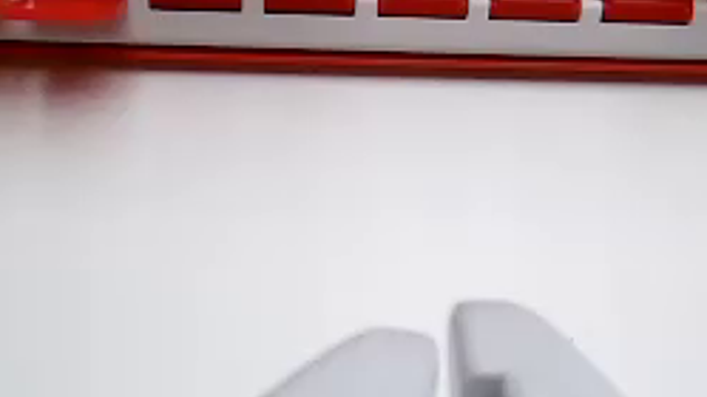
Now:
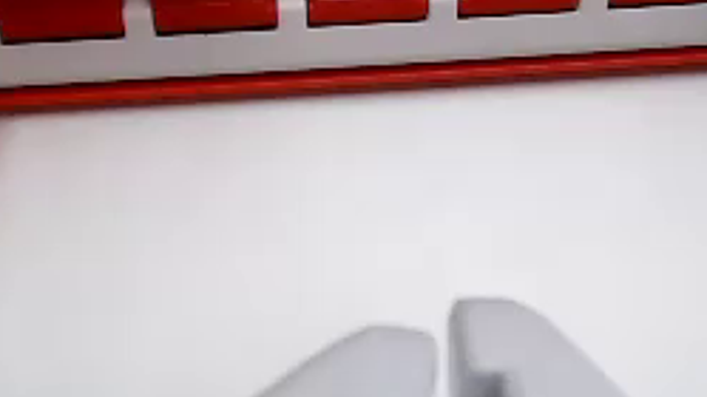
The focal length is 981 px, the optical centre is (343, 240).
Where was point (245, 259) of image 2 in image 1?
[313, 189]
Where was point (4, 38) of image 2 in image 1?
[152, 4]
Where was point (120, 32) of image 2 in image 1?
[238, 8]
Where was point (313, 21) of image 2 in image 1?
[382, 12]
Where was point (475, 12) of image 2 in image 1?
[502, 16]
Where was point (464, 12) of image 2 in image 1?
[493, 15]
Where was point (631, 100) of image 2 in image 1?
[616, 99]
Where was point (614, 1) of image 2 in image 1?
[606, 17]
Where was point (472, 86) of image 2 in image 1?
[495, 79]
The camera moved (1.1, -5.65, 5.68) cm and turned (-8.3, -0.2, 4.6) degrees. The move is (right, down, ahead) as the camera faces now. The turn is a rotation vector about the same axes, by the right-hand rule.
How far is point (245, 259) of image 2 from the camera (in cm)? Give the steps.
Match in image 1: (313, 189)
Lens distortion: small
Corrected for the turn = (313, 189) rotated by (8.3, 0.2, -4.6) degrees = (306, 47)
Shift in y = 47 − 259 = -212 px
Pixels from centre = 47 − 240 = -193 px
Depth = (focal length × move down − pixels from centre × move ahead) / shift = (981 × (-5.65) − (-193) × 5.68) / (-212) = (-5542.65 − (-1096.24)) / (-212) = -4446.41 / (-212) = 21.0 cm
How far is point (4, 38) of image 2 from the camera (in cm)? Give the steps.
Match in image 1: (152, 4)
Lens distortion: small
Corrected for the turn = (152, 4) rotated by (8.3, 0.2, -4.6) degrees = (122, -135)
Shift in y = -135 − 38 = -173 px
Pixels from centre = -135 − 240 = -375 px
Depth = (focal length × move down − pixels from centre × move ahead) / shift = (981 × (-5.65) − (-375) × 5.68) / (-173) = (-5542.65 − (-2130)) / (-173) = -3412.65 / (-173) = 19.7 cm
